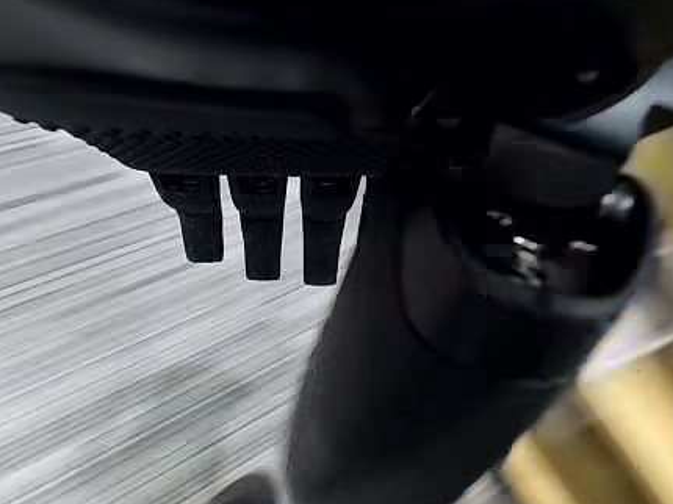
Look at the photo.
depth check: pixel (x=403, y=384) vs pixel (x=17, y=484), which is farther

Pixel (x=17, y=484).

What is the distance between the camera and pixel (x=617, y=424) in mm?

460 mm.

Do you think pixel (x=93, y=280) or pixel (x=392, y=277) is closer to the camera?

Pixel (x=392, y=277).

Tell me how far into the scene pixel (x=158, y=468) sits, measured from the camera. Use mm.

531 mm.

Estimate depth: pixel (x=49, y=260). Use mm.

562 mm.

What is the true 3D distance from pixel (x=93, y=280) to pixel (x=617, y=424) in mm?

593 mm.

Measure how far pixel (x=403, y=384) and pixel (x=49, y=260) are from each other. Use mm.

611 mm.

